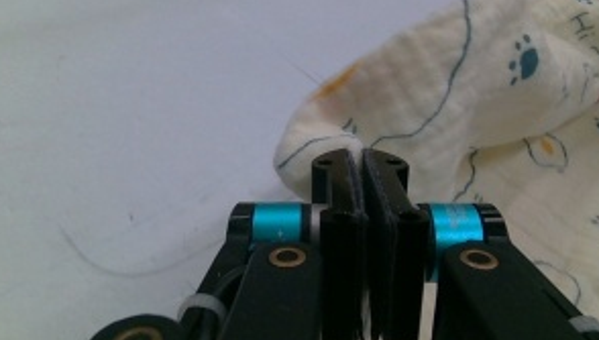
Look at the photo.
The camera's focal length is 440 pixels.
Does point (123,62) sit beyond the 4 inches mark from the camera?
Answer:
yes
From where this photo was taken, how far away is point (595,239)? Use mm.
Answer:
It's roughly 201 millimetres from the lens.
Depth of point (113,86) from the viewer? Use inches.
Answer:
8.8 inches from the camera.
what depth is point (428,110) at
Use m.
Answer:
Point (428,110) sits about 0.148 metres away.
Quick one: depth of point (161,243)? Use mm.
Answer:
Roughly 168 millimetres.
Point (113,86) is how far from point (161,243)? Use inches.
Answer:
That's roughly 3.8 inches.
